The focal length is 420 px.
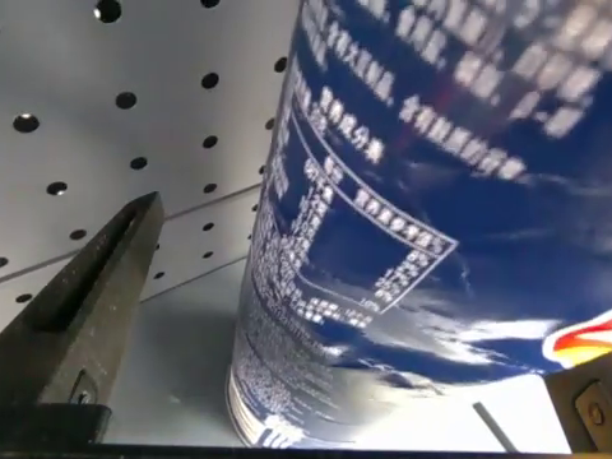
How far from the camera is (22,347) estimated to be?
7.2cm

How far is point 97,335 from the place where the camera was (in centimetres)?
8.3

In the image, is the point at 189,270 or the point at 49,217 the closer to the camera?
the point at 49,217

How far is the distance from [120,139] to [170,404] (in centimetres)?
11.5

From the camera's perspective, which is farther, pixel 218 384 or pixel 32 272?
pixel 218 384

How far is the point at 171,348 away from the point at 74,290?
113 mm

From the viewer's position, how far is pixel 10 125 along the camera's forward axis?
97mm

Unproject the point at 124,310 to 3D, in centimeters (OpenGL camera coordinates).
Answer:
(-4.2, -1.9, -9.6)

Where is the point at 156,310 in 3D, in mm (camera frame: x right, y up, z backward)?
(-71, -38, -196)

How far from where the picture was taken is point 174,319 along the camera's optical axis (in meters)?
0.196

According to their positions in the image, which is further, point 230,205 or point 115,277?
point 230,205

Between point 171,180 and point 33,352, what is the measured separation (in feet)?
0.271

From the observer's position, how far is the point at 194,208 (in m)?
0.165

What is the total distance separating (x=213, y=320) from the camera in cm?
20.1

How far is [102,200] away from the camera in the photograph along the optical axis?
5.26 inches

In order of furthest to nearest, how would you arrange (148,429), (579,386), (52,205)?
1. (148,429)
2. (52,205)
3. (579,386)

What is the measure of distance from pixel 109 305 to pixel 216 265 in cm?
12.4

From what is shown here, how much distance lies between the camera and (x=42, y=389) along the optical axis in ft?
0.217

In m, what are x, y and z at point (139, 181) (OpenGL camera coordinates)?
(-0.055, 0.016, -0.136)

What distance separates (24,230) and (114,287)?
2.27 inches

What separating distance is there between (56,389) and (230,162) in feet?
0.332

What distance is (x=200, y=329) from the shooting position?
19.7cm

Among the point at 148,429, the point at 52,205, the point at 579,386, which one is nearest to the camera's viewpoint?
the point at 579,386
